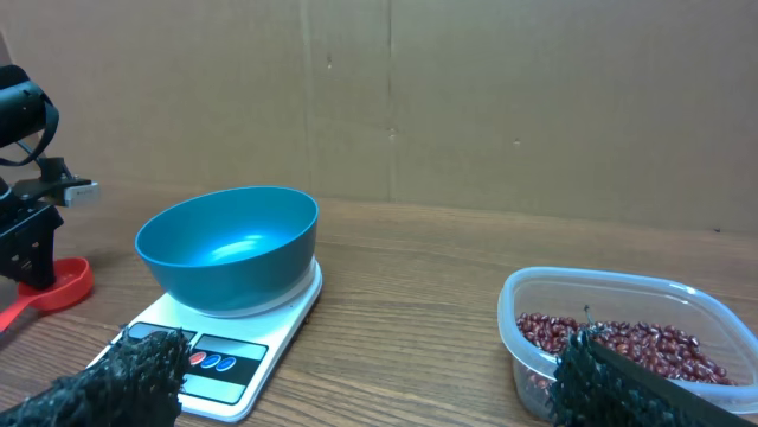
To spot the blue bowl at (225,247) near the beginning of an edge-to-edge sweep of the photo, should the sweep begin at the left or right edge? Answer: left
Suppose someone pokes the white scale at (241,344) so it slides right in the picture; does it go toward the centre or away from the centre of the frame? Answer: toward the centre
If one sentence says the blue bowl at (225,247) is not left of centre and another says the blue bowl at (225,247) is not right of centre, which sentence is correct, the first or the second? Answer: the second
